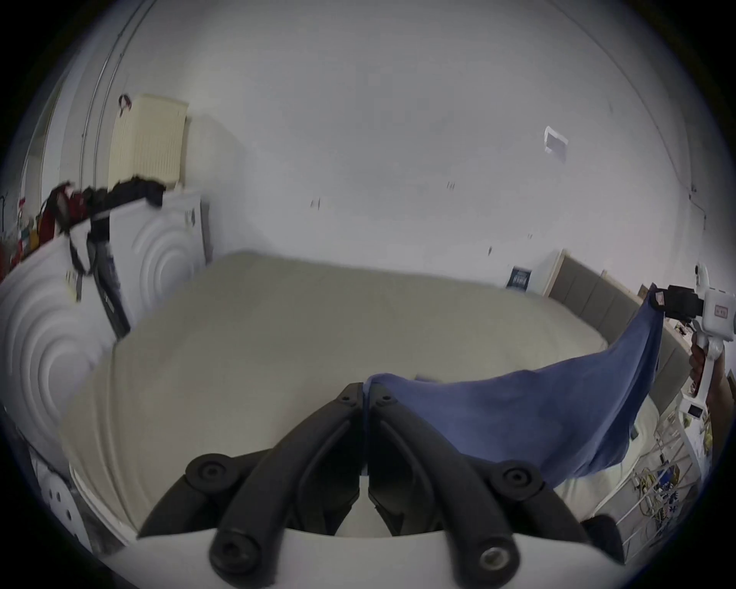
### What distance separates the surface at (244, 451) from the camera?
[A] 10 in
[B] 6 in
[C] 3 in
[D] 18 in
A

### Judge whether the surface at (405, 144) lies more than 20 in away from the camera.
[A] No
[B] Yes
B

### Would you say the surface at (306, 242) lies more than 100 in from where the camera is?
[A] Yes
[B] No
B

### Judging from the image, how far is the surface at (306, 242) from the surface at (424, 130)?
[A] 32 in
[B] 19 in
[C] 11 in
A

### From this vantage point, how far off is the surface at (424, 130)?
[A] 18 in
[B] 10 in
[C] 32 in
C

### How far back from the lens is the surface at (186, 310)?
[A] 20 in
[B] 38 in
A

### Compute the depth of the surface at (446, 293) in camera coordinates.
[A] 36 in
[B] 80 in
[C] 175 in
[D] 17 in
A

